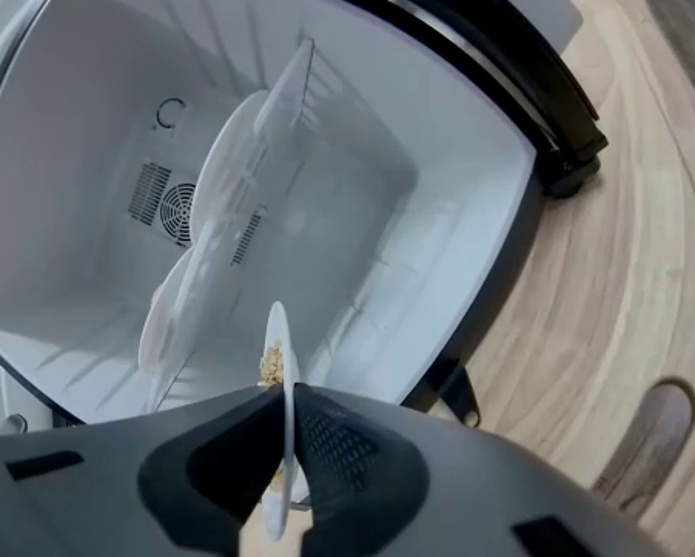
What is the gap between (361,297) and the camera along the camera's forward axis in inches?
11.19

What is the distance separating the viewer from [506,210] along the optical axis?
0.497ft

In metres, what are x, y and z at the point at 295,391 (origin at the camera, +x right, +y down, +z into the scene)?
(-0.022, 0.052, 0.100)

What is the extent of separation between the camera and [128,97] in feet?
0.547

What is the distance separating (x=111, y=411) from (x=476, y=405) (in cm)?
31.2

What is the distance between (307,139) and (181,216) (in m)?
0.204

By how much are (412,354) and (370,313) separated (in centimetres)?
8.3

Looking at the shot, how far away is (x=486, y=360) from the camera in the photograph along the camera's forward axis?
6.90 inches

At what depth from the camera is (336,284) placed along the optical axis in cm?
34.6

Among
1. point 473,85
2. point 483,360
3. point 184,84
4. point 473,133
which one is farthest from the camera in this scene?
point 184,84

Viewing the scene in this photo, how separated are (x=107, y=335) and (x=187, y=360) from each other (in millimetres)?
112

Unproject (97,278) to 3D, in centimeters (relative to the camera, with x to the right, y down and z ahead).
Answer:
(-38.7, 0.3, 23.6)

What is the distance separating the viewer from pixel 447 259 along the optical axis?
183mm

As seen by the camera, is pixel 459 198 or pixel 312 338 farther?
pixel 312 338

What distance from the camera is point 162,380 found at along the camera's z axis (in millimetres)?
155

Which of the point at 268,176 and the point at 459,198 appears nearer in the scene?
the point at 459,198

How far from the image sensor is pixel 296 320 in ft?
1.140

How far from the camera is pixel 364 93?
16.0 centimetres

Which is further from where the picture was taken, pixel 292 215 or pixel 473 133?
pixel 292 215

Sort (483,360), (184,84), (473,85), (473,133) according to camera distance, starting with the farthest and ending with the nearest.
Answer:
(184,84)
(483,360)
(473,133)
(473,85)

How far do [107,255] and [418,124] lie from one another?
44.5cm

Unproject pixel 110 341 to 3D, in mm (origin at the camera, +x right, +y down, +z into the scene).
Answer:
(-283, 83, 188)

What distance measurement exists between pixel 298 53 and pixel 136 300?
0.383m
